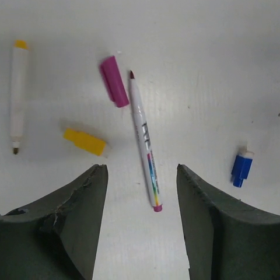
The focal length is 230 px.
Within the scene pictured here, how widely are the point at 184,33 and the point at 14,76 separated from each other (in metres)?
0.148

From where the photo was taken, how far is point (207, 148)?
0.770 feet

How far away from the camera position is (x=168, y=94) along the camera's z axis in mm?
213

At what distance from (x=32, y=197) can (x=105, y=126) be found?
9.0cm

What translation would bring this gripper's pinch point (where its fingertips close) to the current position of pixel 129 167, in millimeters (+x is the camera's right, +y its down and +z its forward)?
(-10, 7, 68)

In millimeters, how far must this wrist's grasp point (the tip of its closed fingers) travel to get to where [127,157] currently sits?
67

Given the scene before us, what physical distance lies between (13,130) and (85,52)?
0.086 metres

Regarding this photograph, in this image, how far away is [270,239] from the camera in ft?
0.149

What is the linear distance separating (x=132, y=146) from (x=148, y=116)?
3.1 centimetres

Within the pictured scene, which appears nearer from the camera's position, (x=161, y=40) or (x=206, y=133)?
(x=161, y=40)

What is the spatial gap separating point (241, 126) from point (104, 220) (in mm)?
170

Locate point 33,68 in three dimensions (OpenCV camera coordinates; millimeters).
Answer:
(-84, -56, 180)

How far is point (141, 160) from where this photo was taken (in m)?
0.219

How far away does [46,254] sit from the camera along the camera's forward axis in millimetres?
60

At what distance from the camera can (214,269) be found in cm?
7.2

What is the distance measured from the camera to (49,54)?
18.1 centimetres

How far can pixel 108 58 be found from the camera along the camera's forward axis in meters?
0.185

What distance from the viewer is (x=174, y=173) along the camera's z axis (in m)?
0.231

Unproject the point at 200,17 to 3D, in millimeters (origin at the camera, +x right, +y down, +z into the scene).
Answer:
(55, -111, 206)

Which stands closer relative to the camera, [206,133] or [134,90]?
[134,90]

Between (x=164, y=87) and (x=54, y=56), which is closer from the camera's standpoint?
(x=54, y=56)

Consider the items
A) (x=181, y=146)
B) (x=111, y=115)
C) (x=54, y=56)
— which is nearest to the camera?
(x=54, y=56)

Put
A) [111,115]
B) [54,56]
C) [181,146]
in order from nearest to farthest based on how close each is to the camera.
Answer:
1. [54,56]
2. [111,115]
3. [181,146]

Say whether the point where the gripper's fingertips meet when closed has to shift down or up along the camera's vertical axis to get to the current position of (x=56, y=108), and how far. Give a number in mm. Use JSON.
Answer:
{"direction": "up", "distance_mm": 45}

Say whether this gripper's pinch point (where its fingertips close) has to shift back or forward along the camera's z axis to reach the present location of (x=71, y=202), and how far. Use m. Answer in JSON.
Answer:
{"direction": "back", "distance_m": 0.065}

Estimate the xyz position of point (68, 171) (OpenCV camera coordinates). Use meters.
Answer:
(-0.063, 0.028, 0.203)
